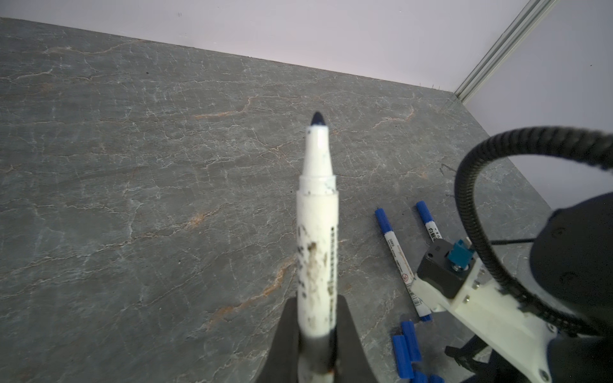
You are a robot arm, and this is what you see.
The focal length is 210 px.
Operator: Give me the depth of the surface at (134, 47). (in centimeters) Tell me briefly.
Robot: 38.2 centimeters, roughly.
Operator: Estimate how far the surface at (134, 47) lies from the surface at (179, 181) in the physical scene. (in centimeters) Tell me briefly.
Robot: Best guess: 29.2 centimeters.
Operator: Estimate the distance from the camera to the white pen @ (317, 232). (in centimeters) Tell me briefly.
Robot: Estimated at 6.0 centimeters.
Operator: How far is the surface at (210, 206) from me, looking through this camera in centimeters? Tell me briefly.
Robot: Its depth is about 26.2 centimeters.
Operator: Is the surface at (272, 267) less than 10 centimeters out from the lens? (Y/N)
Robot: N
Operator: How far does the camera sit from the surface at (329, 15) in centimeters? Tell me briefly.
Robot: It's about 45.1 centimeters away.
